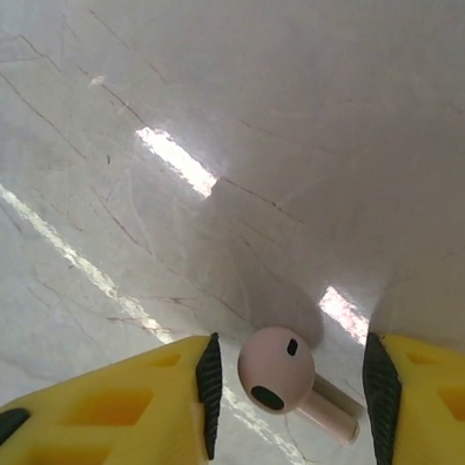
Distance of the pink stemmed plastic earbud at (x=276, y=365) from the lens? [mm] Tell me briefly.
Answer:
85 millimeters from the camera.
Sideways move to line up with the pink stemmed plastic earbud at (x=276, y=365), please. [mm] Tell me briefly.
Answer:
Close to 3 millimeters left.
